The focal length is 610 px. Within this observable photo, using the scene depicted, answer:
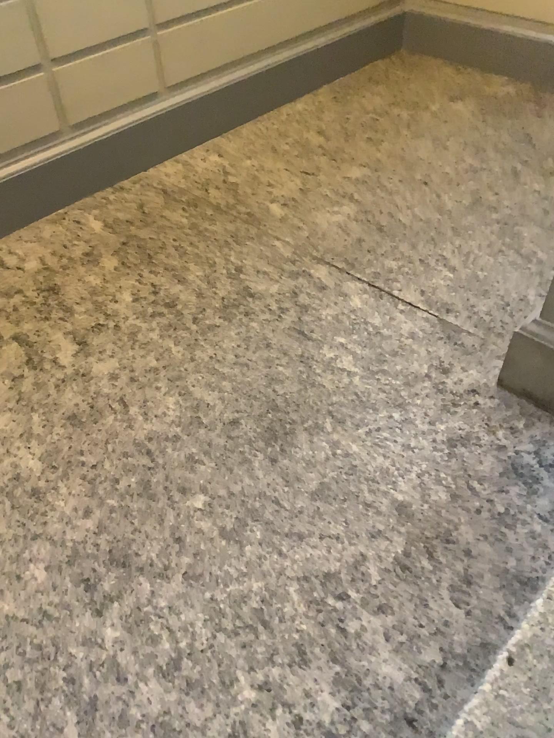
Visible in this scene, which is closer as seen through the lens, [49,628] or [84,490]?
[49,628]

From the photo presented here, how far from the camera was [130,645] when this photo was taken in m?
1.55

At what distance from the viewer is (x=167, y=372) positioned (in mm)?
2246

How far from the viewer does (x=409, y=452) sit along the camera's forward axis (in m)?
1.95

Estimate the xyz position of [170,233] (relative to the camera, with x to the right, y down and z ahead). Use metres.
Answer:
(-0.50, -0.60, 2.89)

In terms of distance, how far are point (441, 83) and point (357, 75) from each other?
0.57 m

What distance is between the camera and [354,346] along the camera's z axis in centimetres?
231

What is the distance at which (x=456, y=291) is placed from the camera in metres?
2.52

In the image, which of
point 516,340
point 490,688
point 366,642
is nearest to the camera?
point 490,688

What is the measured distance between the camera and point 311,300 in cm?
251

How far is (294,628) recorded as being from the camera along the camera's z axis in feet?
5.14

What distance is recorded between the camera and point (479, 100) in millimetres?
3865

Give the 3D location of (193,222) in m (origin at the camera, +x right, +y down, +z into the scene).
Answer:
(-0.40, -0.67, 2.96)

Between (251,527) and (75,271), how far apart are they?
1.52 metres

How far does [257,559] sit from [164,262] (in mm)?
1492

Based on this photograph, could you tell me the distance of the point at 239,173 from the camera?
3.30 meters

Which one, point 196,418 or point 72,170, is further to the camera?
point 72,170

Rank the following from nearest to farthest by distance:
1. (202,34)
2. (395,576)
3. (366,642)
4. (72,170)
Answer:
(366,642)
(395,576)
(72,170)
(202,34)

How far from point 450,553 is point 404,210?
1803 millimetres

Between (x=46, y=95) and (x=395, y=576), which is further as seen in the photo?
(x=46, y=95)

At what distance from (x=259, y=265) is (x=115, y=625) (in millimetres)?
1597

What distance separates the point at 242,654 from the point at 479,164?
276 cm

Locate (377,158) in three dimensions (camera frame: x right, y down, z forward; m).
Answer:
(0.56, -1.11, 3.37)
